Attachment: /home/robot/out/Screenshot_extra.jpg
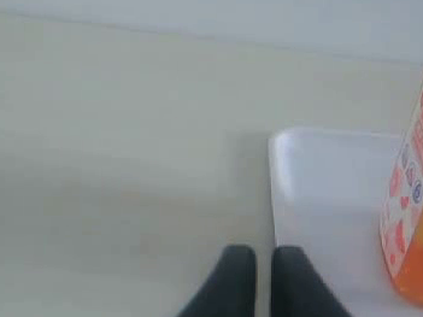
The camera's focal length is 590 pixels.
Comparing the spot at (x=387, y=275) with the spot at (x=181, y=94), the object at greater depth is the spot at (x=181, y=94).
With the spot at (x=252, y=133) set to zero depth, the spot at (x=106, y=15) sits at fifteen centimetres.
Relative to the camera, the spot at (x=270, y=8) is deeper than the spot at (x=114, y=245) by twenty-five centimetres.
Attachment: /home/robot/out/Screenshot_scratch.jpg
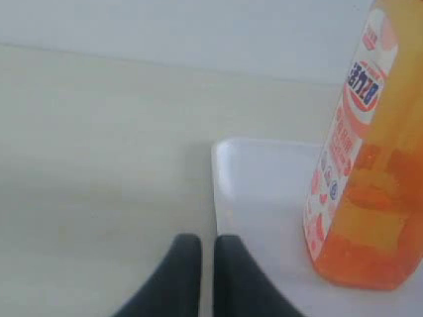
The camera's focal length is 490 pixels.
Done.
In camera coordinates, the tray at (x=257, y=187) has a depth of forty-six centimetres.
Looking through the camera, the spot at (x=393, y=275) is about thirty-six centimetres away.
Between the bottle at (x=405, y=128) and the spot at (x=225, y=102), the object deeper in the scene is the spot at (x=225, y=102).
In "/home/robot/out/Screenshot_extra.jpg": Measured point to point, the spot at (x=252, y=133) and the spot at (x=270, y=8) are nineteen centimetres apart.
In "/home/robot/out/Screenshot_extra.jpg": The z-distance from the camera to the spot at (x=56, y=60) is sixty centimetres.
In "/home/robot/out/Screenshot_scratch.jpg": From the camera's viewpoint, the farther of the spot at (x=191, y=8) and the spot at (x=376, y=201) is the spot at (x=191, y=8).
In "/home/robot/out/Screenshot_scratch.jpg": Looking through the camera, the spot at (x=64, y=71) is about sixty-one centimetres away.
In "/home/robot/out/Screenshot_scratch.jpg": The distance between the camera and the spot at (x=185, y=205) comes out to forty-two centimetres.
